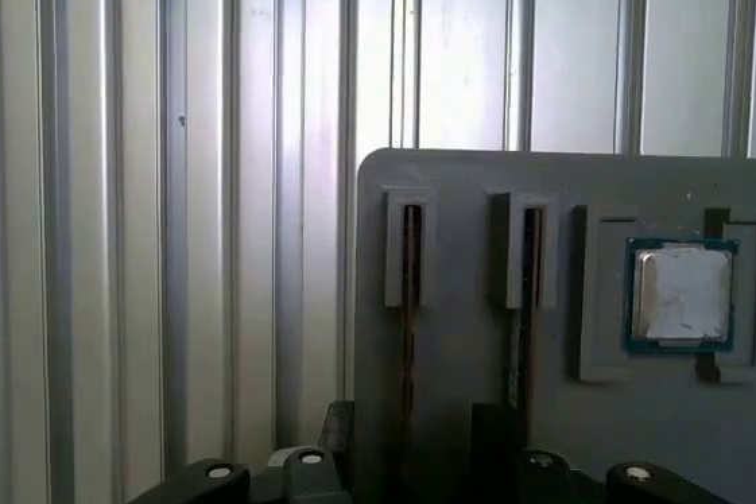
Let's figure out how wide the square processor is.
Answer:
~3.5cm
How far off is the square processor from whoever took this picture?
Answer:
~16.9cm
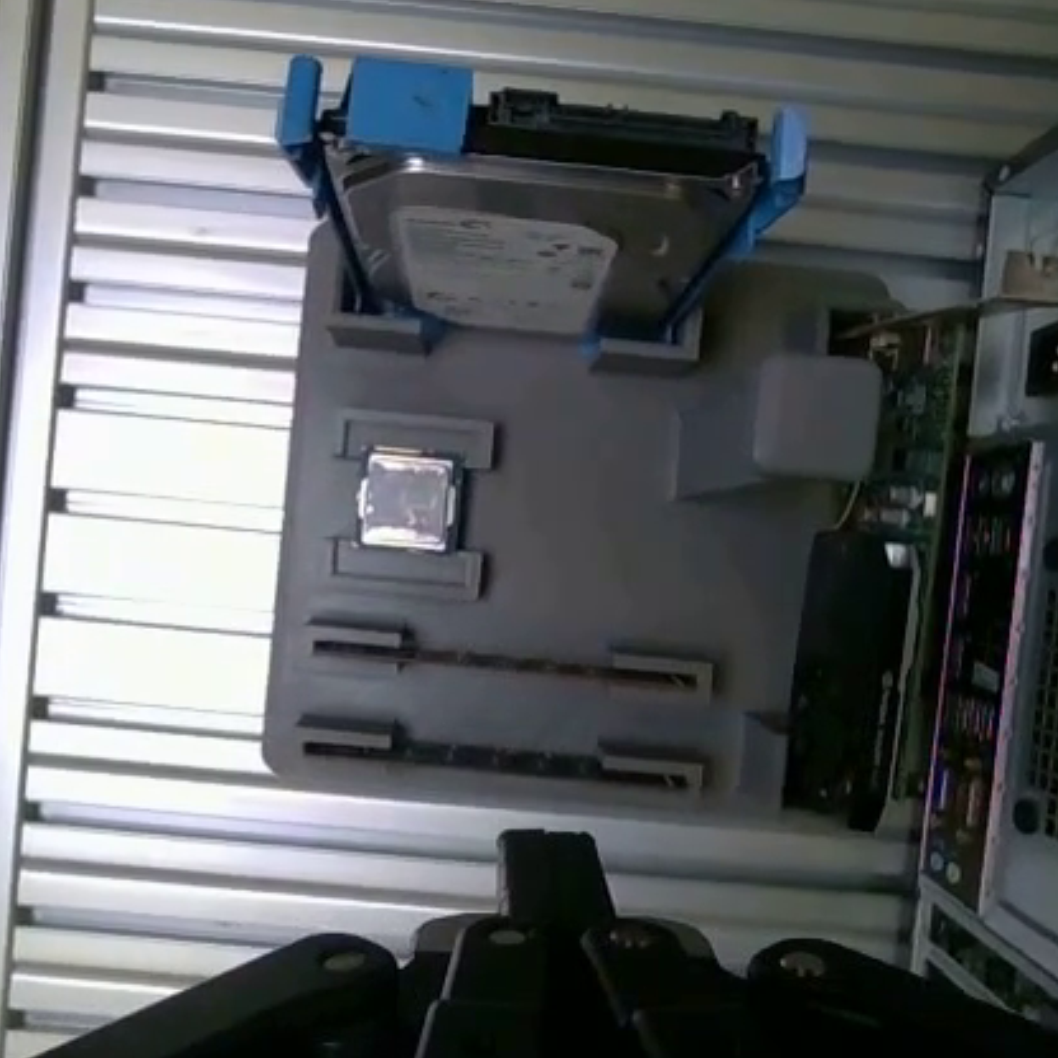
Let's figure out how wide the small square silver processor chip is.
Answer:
~3.4cm
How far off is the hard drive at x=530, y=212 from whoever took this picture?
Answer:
~24.6cm
